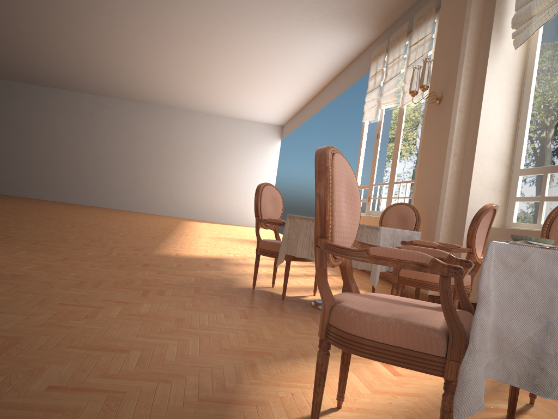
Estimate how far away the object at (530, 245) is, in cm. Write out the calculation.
Opposite edges: (507, 241), (554, 248)
Physical size ≈ 13.1 cm
Size in pixels = √((554 - 507)² + (248 - 241)²) = 48 px
Focal length ≈ 480 px
Distance = focal length · physical size / size in pixels = 480 · 13.1 / 48 = 131.0 cm
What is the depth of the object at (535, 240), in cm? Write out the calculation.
Opposite edges: (510, 237), (553, 242)
Physical size ≈ 12.9 cm
Size in pixels = √((553 - 510)² + (242 - 237)²) = 43 px
Distance = focal length · physical size / size in pixels = 480 · 12.9 / 43 = 144.0 cm
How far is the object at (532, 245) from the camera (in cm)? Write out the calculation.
Opposite edges: (506, 241), (557, 248)
Physical size ≈ 14.1 cm
Size in pixels = √((557 - 506)² + (248 - 241)²) = 51 px
Distance = focal length · physical size / size in pixels = 480 · 14.1 / 51 = 132.7 cm
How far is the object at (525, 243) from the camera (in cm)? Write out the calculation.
Opposite edges: (506, 241), (549, 246)
Physical size ≈ 12.1 cm
Size in pixels = √((549 - 506)² + (246 - 241)²) = 43 px
Distance = focal length · physical size / size in pixels = 480 · 12.1 / 43 = 135.1 cm
